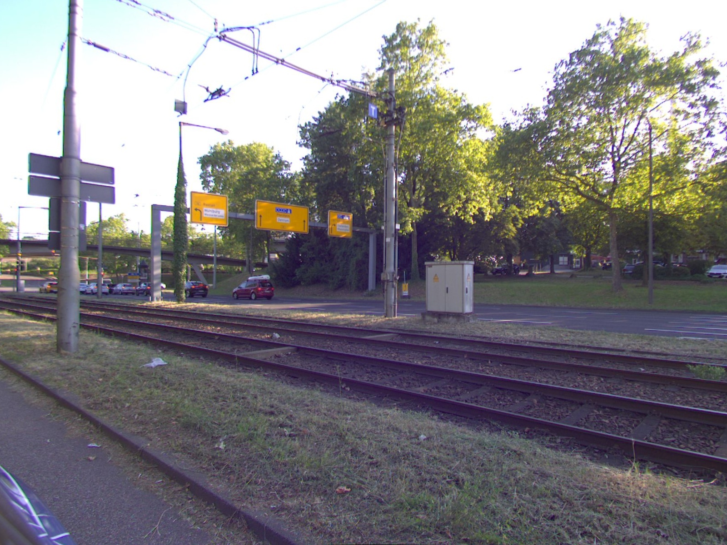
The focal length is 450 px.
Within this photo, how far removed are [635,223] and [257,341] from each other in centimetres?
3327

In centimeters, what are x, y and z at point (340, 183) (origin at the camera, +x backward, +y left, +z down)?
(-4544, 232, -869)

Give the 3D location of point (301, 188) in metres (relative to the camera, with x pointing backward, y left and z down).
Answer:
(-54.88, 7.37, -9.87)

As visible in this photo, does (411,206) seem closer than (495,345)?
No

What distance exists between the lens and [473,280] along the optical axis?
513 inches

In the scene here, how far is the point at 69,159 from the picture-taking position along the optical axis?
8499 mm

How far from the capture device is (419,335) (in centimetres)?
1152

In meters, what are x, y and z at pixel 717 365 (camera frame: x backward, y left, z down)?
(-6.70, -5.40, 1.38)

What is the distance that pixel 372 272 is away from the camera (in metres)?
40.2

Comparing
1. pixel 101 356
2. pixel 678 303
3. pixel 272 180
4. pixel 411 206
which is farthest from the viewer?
pixel 272 180

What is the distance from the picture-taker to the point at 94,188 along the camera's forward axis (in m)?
9.05

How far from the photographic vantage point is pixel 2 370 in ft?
24.9

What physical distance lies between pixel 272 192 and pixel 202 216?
17764mm

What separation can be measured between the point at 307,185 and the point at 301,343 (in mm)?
46462

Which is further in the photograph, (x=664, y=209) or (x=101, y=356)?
(x=664, y=209)

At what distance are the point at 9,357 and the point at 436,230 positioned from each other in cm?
3920

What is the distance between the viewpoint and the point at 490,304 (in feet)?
96.8

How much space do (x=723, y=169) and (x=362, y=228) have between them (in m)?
29.9

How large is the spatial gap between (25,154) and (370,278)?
32753mm

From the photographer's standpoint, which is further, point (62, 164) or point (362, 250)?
point (362, 250)

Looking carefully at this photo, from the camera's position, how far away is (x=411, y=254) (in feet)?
131

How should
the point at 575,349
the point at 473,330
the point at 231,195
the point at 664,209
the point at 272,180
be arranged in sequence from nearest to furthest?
the point at 575,349 < the point at 473,330 < the point at 664,209 < the point at 272,180 < the point at 231,195

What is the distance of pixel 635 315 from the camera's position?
1994 cm
